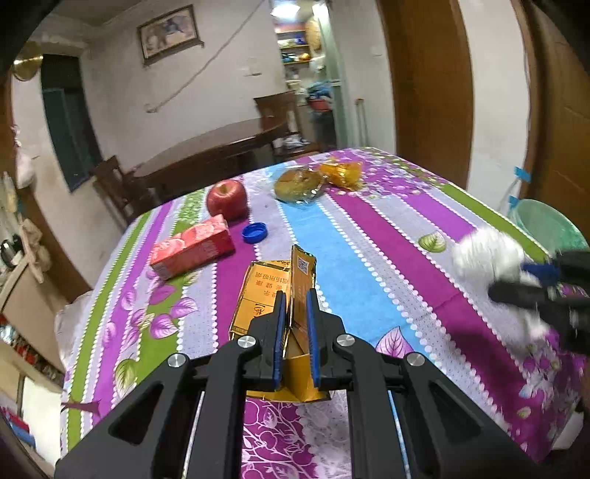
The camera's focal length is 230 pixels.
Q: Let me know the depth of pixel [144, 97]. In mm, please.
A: 1503 millimetres
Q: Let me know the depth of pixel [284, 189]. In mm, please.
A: 422 millimetres
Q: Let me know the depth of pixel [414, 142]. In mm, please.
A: 1949 millimetres
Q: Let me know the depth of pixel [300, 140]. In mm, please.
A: 1987 millimetres
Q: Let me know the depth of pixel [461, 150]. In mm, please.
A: 1407 millimetres
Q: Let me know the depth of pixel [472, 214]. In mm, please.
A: 295 millimetres
